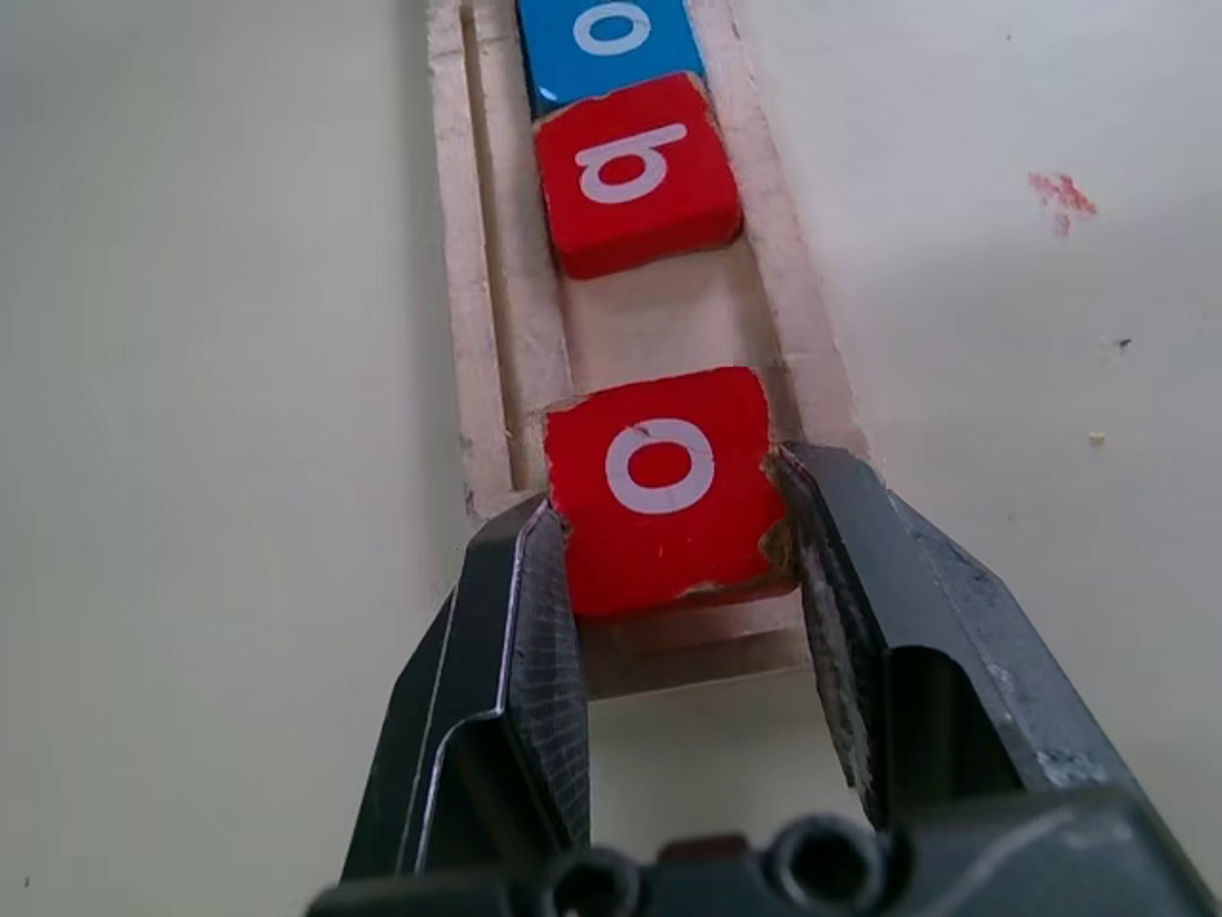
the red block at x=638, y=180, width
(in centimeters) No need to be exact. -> Around 3 centimeters across.
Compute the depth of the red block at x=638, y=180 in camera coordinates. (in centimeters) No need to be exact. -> Looks like 13 centimeters.
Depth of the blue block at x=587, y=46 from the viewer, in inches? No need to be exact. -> The blue block at x=587, y=46 sits about 5 inches away.
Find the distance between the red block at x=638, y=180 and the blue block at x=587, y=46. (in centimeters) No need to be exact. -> It's about 3 centimeters.
